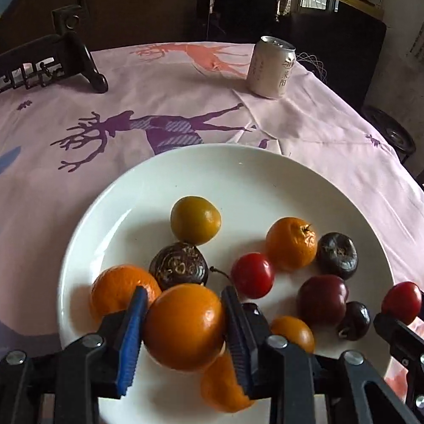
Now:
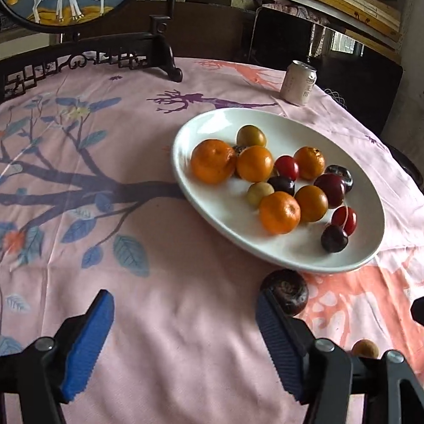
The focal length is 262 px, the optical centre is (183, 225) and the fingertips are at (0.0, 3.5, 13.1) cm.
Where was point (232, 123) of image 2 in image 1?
[166, 184]
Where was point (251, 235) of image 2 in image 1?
[189, 416]
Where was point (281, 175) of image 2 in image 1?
[242, 296]
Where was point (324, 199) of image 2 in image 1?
[306, 335]
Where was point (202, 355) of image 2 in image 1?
out of view
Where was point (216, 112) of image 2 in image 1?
[140, 168]
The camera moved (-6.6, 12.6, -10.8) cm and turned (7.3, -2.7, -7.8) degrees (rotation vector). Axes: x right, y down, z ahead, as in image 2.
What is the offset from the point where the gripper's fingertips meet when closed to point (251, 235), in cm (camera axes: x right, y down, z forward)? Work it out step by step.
Same point in image 1: (189, 416)
Lens distortion: too large to triangulate
Depth by eye ≈ 22.6 cm
Right of the camera = (x - centre x) · depth / focal length = (251 - 183) · 22.6 / 262 = 5.9 cm
Down from the camera = (y - centre y) · depth / focal length = (235 - 225) · 22.6 / 262 = 0.9 cm
From the fingertips = (right, down, depth) - fingertips = (5.9, 0.9, 22.6) - (0.0, 3.5, 13.1) = (5.9, -2.6, 9.5) cm
Would the fingertips close on that exact spot? no
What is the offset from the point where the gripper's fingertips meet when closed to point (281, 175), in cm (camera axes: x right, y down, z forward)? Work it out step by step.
Same point in image 1: (242, 296)
Lens distortion: small
Without the rotation = (242, 296) rotated by (-7.3, 2.7, 7.8) degrees = (245, 343)
Shift in y = 343 - 175 = 168 px
Pixels from centre = 343 - 225 = 118 px
Depth = (focal length · move down - pixels from centre · move ahead) / shift = (262 · 12.6 - 118 · (-10.8)) / 168 = (3301.2 - (-1274.4)) / 168 = 4575.6 / 168 = 27.2 cm
Right of the camera ≈ 10.9 cm
Down from the camera ≈ -5.6 cm
From the fingertips = (right, down, depth) - fingertips = (10.9, -5.6, 27.2) - (0.0, 3.5, 13.1) = (10.9, -9.1, 14.1) cm
Would the fingertips close on that exact spot? no
